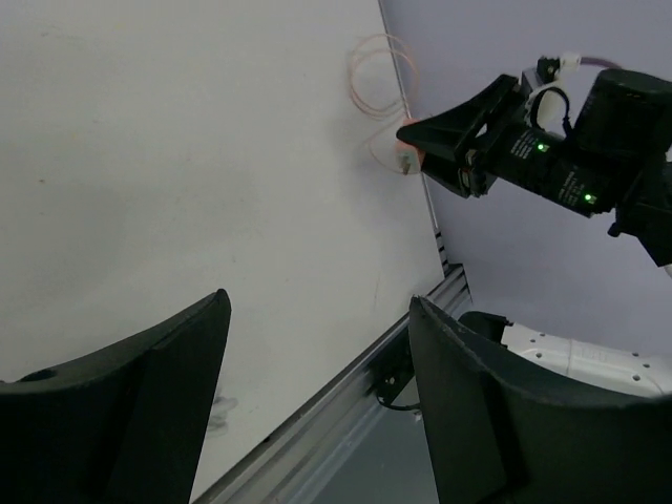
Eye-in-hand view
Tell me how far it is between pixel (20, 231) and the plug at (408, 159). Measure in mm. 365
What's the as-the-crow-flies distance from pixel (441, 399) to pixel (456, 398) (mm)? 13
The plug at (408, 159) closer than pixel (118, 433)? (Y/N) N.
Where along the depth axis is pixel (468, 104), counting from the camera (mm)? 421
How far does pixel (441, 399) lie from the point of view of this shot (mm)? 103
